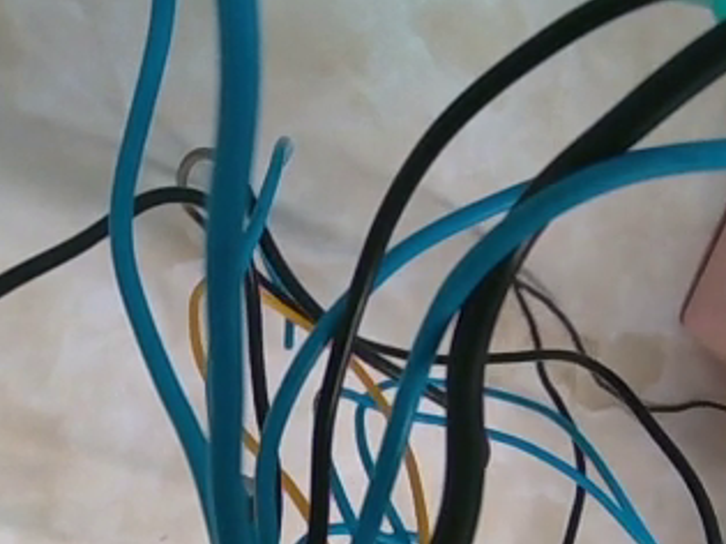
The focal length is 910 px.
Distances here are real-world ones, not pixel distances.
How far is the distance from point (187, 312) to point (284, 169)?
0.040m

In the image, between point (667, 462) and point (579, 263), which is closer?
point (579, 263)

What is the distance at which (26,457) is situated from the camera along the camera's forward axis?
18.3 cm

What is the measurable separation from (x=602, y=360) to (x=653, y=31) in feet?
0.310

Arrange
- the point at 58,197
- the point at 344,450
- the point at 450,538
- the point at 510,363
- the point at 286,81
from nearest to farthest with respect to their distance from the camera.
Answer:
the point at 450,538
the point at 58,197
the point at 286,81
the point at 344,450
the point at 510,363

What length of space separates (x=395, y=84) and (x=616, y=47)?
0.074 m

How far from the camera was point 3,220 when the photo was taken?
175 mm

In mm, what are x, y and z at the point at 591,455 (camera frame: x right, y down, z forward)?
(68, 55, 277)

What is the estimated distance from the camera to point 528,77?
24.6 centimetres

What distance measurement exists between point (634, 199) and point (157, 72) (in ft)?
0.489

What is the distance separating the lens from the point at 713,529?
31.6 centimetres

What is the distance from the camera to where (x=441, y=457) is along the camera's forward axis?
25.1 cm

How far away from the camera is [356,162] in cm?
22.0

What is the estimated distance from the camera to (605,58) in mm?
260

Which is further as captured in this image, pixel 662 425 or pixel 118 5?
pixel 662 425

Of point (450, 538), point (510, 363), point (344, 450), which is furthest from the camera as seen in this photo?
point (510, 363)

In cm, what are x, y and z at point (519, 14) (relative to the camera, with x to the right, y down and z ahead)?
(3.9, -6.5, 24.1)

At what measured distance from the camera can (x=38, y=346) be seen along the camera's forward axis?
7.15 inches

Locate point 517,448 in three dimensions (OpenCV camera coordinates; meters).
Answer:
(0.043, 0.050, 0.260)

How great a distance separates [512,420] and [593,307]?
1.63 inches

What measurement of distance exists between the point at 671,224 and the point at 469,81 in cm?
8.9

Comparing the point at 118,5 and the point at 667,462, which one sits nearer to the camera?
the point at 118,5

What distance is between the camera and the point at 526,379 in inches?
10.21
